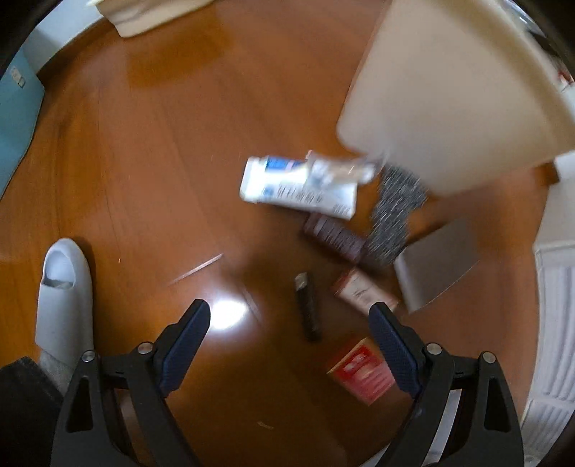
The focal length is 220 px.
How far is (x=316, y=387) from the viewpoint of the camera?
0.667 feet

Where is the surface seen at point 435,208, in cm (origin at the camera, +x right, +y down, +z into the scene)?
(19.9, -4.2, 24.2)

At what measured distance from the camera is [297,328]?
0.210 meters

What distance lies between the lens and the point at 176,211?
0.684 feet

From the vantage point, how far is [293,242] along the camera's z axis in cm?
21.9

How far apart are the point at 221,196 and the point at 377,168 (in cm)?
18.0

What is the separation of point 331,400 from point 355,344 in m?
0.083

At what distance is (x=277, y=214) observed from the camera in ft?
0.723

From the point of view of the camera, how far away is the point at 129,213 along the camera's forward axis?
0.201 m

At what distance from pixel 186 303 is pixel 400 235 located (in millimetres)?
245

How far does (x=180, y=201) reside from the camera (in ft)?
0.689

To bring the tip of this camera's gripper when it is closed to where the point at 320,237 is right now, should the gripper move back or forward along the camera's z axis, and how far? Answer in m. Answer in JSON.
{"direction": "forward", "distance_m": 0.083}

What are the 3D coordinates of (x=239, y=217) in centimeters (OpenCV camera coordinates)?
(-4.7, -2.3, 21.5)

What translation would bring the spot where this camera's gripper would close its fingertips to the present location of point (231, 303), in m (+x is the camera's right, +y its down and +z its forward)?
(-0.053, 0.026, 0.074)

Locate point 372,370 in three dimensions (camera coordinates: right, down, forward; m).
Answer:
(0.088, 0.133, 0.184)

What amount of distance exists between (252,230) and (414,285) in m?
0.194

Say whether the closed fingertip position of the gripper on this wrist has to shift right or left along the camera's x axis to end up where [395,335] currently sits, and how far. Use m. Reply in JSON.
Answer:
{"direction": "right", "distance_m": 0.046}

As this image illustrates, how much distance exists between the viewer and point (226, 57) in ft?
0.796

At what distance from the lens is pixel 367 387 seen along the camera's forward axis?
18.1 centimetres

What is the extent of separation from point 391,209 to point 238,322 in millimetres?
209

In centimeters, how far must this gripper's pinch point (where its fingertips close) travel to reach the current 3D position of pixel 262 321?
9.1

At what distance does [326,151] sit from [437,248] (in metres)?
0.185
